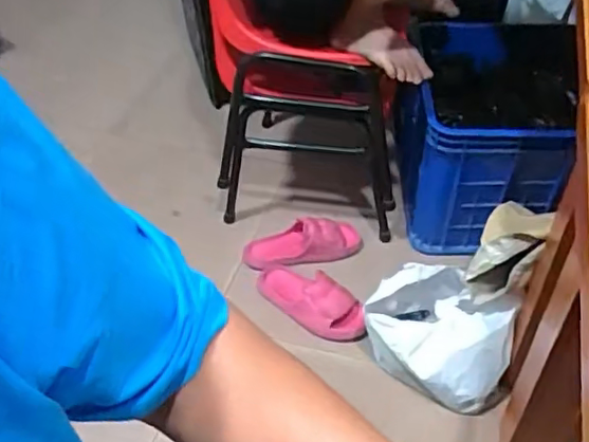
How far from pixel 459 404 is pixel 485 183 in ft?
1.366

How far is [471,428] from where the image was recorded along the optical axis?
3.359 ft

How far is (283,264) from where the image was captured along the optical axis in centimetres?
125.6

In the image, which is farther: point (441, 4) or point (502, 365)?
point (441, 4)

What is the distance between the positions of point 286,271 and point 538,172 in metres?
0.503

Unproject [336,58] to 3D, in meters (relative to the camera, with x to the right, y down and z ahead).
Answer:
(0.074, -0.280, 1.093)

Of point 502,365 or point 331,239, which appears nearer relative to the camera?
point 502,365

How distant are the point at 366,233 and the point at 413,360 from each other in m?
0.425

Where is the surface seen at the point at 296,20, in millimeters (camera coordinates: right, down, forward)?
(4, -356, 1127)

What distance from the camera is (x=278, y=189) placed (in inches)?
57.65

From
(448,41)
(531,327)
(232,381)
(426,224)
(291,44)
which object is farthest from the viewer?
(448,41)

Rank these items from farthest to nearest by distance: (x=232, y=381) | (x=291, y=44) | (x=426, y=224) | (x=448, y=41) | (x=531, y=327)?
(x=448, y=41) → (x=426, y=224) → (x=291, y=44) → (x=531, y=327) → (x=232, y=381)

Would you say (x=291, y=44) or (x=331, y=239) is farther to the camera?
(x=331, y=239)

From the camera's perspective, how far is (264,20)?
1166 mm

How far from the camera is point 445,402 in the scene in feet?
3.264

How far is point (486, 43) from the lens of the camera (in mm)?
1415

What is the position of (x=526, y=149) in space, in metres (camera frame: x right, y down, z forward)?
(0.408, -0.125, 1.100)

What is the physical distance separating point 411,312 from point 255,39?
557 millimetres

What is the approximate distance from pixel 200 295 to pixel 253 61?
882 mm

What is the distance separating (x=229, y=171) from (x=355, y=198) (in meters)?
0.313

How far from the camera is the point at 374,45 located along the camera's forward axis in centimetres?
105.9

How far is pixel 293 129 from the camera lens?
158.5 cm

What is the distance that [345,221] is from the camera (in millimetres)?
1359
